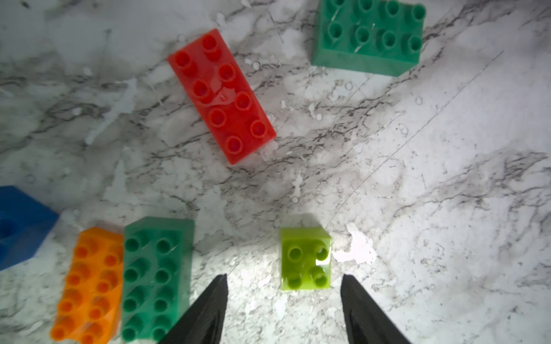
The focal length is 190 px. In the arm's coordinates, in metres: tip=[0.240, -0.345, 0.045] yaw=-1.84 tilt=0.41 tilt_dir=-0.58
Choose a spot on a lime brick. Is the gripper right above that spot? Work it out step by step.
Lime brick: at (305, 242)
Spot straight below the gripper: (277, 265)
Offset right in the image ≈ 0.015 m
Offset up in the image ≈ 0.012 m
Image right, in the arm's axes = (cos(yaw), sin(yaw)) = (cos(-1.84), sin(-1.84)) = (-0.266, -0.964)
Image up, in the arm's axes = (-sin(yaw), cos(yaw)) = (0.964, -0.266)
Move = offset right × image right + offset up × image up = 0.015 × (-0.266, -0.964) + 0.012 × (0.964, -0.266) = (0.008, -0.018) m
Goal = tip + move = (0.240, -0.345) + (0.008, -0.018) = (0.248, -0.363) m
Length of the move = √(0.008² + (-0.018)²) = 0.01970 m
Lined up (within 0.02 m)? 0.01970 < 0.02, so yes
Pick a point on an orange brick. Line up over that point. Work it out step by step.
Orange brick: at (89, 312)
Spot straight below the gripper: (277, 265)
Offset right in the image ≈ -0.110 m
Offset up in the image ≈ -0.025 m
Image right, in the arm's axes = (cos(yaw), sin(yaw)) = (cos(-1.84), sin(-1.84)) = (-0.266, -0.964)
Image up, in the arm's axes = (-sin(yaw), cos(yaw)) = (0.964, -0.266)
Move = offset right × image right + offset up × image up = -0.110 × (-0.266, -0.964) + (-0.025) × (0.964, -0.266) = (0.005, 0.113) m
Goal = tip + move = (0.240, -0.345) + (0.005, 0.113) = (0.245, -0.232) m
Length of the move = √(0.005² + 0.113²) = 0.113 m
Lined up before the move (within 0.02 m)? 0.113 ≥ 0.02, so no
